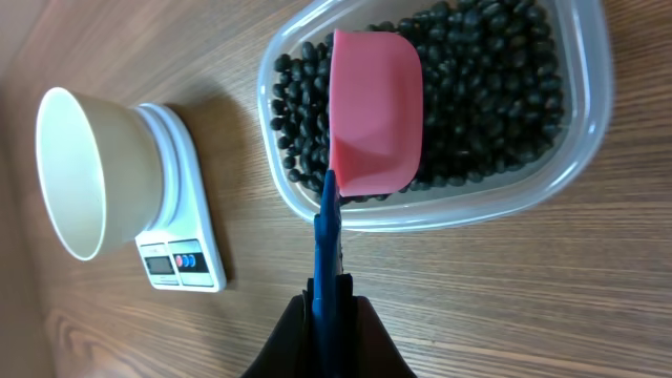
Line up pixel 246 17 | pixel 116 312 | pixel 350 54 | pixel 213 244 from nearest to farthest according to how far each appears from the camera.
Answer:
1. pixel 350 54
2. pixel 246 17
3. pixel 213 244
4. pixel 116 312

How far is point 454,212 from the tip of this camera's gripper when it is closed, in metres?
0.080

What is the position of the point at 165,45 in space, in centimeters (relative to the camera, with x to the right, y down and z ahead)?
(-18.7, -16.0, 37.9)

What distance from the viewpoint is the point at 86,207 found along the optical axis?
39.3cm

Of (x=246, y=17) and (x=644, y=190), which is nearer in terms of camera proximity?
(x=644, y=190)

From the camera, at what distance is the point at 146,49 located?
403 millimetres

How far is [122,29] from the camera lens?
0.429 meters

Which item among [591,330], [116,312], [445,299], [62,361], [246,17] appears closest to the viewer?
[591,330]

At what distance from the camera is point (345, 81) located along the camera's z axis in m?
0.129

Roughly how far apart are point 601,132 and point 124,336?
2.269ft

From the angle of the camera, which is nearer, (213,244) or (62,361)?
(213,244)

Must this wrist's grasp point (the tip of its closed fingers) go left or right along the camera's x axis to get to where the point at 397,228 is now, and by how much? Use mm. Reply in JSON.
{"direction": "right", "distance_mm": 32}

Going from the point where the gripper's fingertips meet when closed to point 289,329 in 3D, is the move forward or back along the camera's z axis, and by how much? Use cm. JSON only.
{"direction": "back", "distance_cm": 2.2}

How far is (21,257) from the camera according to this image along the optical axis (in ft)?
2.852

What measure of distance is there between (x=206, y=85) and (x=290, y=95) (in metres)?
0.198

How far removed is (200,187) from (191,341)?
0.728ft

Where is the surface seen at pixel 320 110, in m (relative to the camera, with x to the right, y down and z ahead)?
(-0.006, -0.041, 0.179)

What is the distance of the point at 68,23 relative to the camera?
520 millimetres

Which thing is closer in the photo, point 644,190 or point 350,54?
point 350,54

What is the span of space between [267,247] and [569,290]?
240 millimetres

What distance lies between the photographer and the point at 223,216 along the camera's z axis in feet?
1.183

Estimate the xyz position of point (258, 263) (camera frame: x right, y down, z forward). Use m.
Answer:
(-0.073, 0.074, 0.338)

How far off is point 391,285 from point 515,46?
173 mm

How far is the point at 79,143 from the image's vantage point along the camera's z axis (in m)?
0.384

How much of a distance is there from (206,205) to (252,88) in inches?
5.31

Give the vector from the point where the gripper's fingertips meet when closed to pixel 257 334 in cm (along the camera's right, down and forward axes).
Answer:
(-7.8, 11.8, 26.1)

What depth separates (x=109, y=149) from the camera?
287mm
